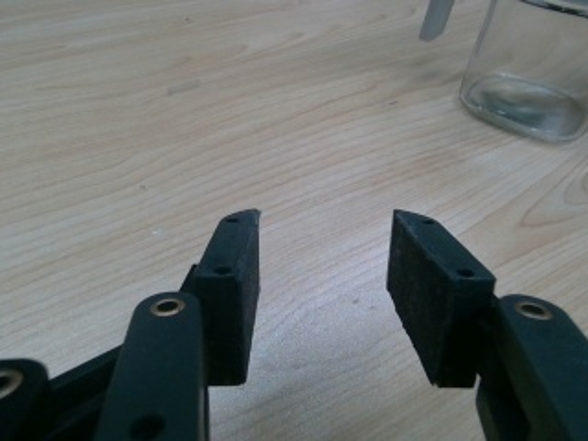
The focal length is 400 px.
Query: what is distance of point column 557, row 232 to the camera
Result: roughly 17.9 cm
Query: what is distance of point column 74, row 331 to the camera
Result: roughly 13.9 cm
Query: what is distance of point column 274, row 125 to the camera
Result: roughly 22.9 cm
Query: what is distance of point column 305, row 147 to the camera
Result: roughly 21.5 cm
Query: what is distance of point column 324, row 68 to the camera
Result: roughly 27.7 cm
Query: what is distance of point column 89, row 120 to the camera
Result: roughly 22.7 cm
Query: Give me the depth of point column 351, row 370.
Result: roughly 13.3 cm
